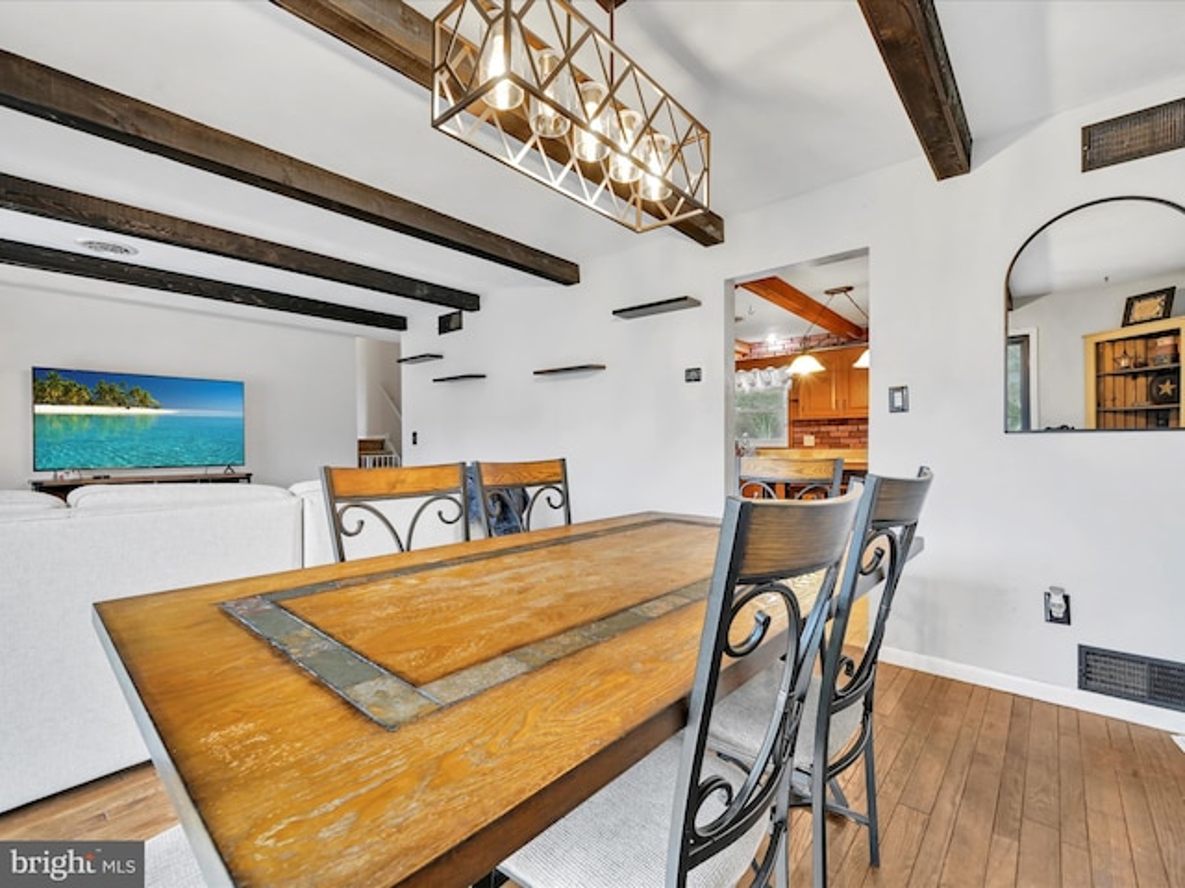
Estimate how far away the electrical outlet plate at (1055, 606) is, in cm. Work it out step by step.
Edges: (1057, 586), (1057, 624)
True span ≈ 15.5 cm
Apparent span = 624 - 586 = 38 px
Focal length ≈ 550 px
Depth = focal length × true span / apparent span = 550 × 15.5 / 38 = 224.3 cm
